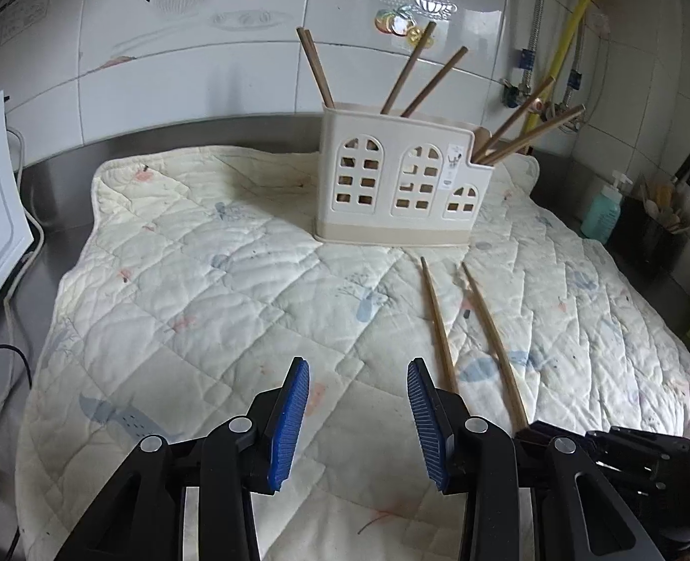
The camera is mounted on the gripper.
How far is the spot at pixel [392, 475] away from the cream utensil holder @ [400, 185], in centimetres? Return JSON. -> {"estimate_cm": 25.7}
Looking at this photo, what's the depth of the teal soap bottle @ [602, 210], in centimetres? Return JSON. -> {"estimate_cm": 44.0}
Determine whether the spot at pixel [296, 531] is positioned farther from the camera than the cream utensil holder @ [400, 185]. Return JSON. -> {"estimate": false}
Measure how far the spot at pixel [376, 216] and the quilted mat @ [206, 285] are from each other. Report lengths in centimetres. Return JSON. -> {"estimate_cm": 18.3}
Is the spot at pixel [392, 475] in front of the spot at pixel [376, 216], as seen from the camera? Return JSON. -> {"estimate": true}
